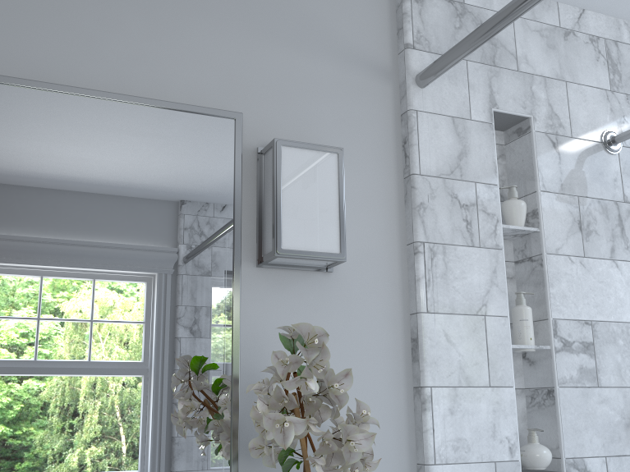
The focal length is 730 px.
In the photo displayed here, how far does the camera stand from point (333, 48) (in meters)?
1.73

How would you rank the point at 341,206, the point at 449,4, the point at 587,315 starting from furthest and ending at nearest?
the point at 587,315 → the point at 449,4 → the point at 341,206

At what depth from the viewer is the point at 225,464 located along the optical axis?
4.55ft

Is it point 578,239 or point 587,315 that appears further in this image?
point 578,239

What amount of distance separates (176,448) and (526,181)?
4.28 metres

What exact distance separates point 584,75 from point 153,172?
15.0ft

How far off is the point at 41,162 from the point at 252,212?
0.43m

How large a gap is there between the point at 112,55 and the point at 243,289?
56cm

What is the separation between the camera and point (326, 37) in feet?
5.69

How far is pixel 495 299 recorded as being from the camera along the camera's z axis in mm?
4817

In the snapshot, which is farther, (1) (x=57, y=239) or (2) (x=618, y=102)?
(2) (x=618, y=102)

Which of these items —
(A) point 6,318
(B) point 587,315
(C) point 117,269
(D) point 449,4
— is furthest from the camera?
(B) point 587,315

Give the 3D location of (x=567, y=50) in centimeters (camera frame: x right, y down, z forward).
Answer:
(187, -137, 540)

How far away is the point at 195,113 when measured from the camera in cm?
152

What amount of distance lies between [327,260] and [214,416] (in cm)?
38

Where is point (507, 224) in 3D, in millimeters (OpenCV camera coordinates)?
(1340, -80, 5092)

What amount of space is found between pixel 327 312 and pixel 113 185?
519 mm

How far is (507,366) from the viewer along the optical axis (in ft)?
14.9

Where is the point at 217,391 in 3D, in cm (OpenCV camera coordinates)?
(-19, 30, 141)

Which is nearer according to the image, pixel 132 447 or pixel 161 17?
pixel 132 447

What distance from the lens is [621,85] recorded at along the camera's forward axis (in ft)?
17.0

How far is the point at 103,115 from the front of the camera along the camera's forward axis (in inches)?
56.7

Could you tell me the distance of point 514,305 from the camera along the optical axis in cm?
485
